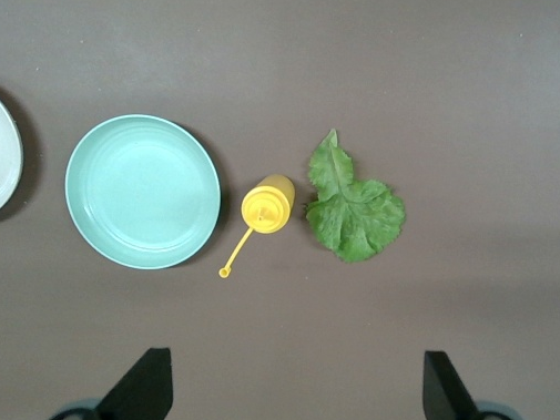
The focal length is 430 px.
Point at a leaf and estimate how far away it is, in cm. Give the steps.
Location: (355, 216)
Edge pixels: (309, 167), (385, 245)
Size in pixels = √((385 - 309)² + (245 - 167)²) = 109 px
Real size ≈ 14.2 cm
Depth = focal length × real size / size in pixels = 430 × 14.2 / 109 = 56.0 cm
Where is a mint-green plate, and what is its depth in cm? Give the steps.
Location: (143, 192)
Edge pixels: (86, 135), (199, 248)
Size in pixels = √((199 - 86)² + (248 - 135)²) = 160 px
Real size ≈ 19.8 cm
Depth = focal length × real size / size in pixels = 430 × 19.8 / 160 = 53.2 cm
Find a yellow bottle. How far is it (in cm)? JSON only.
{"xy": [266, 205], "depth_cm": 41.0}
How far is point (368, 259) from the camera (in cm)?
57.4
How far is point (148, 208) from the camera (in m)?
0.564
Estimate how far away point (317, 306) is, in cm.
58.7
